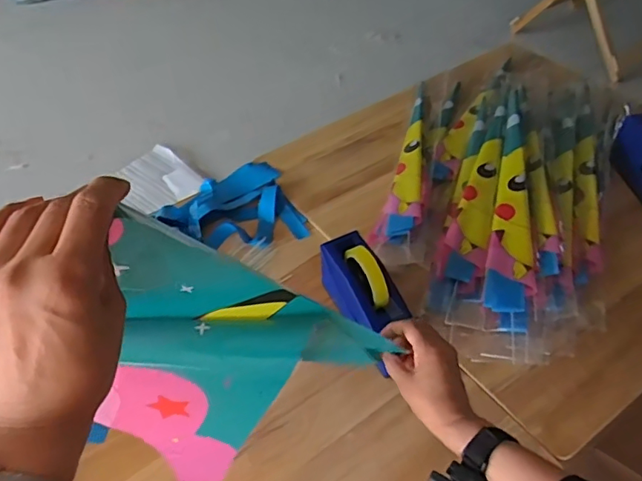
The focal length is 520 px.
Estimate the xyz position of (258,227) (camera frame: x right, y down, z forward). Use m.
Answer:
(-0.116, -0.023, 0.980)

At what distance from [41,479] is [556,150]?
0.968 meters

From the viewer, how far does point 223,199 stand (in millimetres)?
1022

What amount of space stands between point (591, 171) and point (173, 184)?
57.43 inches

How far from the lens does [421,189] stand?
3.048ft

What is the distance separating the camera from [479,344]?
2.457 feet

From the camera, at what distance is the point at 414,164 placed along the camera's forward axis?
39.02 inches

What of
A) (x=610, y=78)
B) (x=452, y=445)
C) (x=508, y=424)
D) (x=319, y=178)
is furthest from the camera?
(x=610, y=78)

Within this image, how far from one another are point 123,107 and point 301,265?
6.796ft

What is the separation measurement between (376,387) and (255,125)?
74.94 inches

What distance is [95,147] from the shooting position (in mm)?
2380

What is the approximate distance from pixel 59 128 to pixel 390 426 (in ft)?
8.050

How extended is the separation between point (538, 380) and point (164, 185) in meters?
1.615

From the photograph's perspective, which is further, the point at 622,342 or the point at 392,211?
the point at 392,211

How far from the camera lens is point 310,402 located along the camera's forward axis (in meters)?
0.716

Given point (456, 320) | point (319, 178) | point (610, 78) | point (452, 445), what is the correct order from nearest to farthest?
point (452, 445), point (456, 320), point (319, 178), point (610, 78)

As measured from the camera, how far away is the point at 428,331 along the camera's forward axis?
593 mm

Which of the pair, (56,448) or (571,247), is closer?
(56,448)

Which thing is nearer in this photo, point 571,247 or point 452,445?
point 452,445

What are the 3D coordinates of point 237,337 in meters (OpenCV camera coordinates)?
(-0.078, 0.091, 0.485)

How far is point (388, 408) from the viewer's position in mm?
671

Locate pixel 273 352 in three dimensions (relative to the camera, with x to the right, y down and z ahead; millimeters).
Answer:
(-45, 106, 488)

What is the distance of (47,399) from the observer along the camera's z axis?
261 millimetres
